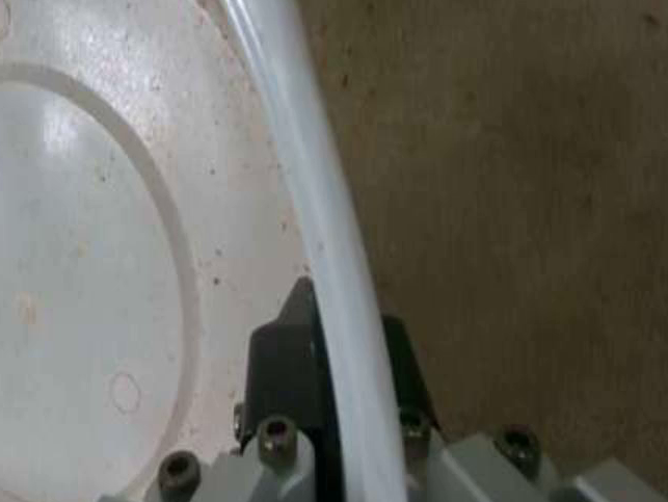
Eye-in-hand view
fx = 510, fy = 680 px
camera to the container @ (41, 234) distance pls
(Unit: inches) Approximately 6.5 inches.
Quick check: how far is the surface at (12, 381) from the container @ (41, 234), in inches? Approximately 1.8 inches.
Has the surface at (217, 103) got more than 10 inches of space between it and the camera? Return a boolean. False
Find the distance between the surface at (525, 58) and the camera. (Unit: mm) Approximately 691 millimeters.
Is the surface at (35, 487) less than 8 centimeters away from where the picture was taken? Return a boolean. False
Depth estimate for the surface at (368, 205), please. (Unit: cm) Approximately 79.8 centimeters.
